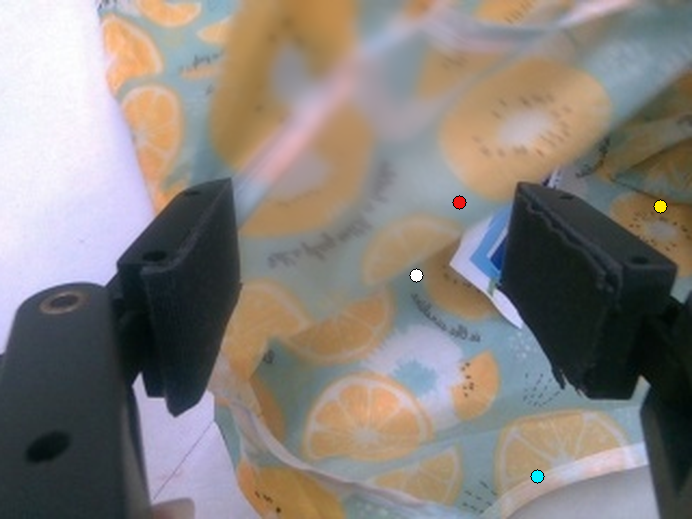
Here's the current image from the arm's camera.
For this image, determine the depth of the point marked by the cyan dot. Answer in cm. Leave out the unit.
17.6
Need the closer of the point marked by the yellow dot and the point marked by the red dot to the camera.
point marked by the red dot
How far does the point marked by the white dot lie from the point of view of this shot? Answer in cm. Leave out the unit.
20.3
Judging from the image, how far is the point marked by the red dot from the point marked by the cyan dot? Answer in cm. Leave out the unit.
10.8
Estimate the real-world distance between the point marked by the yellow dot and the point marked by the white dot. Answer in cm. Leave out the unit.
12.9
